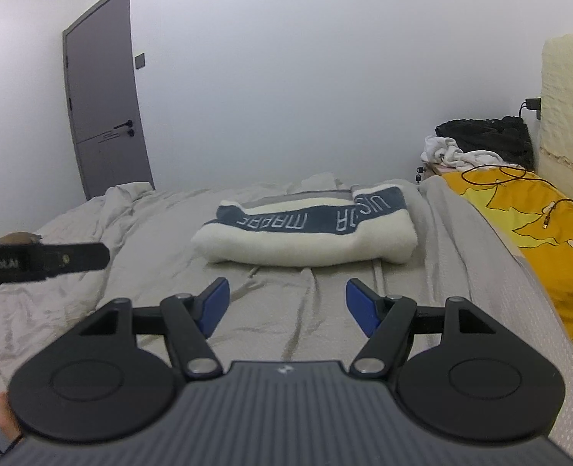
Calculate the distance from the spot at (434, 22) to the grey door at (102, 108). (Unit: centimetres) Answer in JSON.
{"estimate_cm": 214.7}
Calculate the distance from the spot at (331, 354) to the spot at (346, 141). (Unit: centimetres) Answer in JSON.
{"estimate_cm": 116.3}
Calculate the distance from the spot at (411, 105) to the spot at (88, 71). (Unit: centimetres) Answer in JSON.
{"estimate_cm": 221.6}
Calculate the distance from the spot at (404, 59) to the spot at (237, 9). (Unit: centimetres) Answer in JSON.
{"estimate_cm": 86.7}
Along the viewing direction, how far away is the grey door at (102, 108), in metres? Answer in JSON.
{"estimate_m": 1.617}
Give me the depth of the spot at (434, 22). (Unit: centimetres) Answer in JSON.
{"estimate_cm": 87.8}
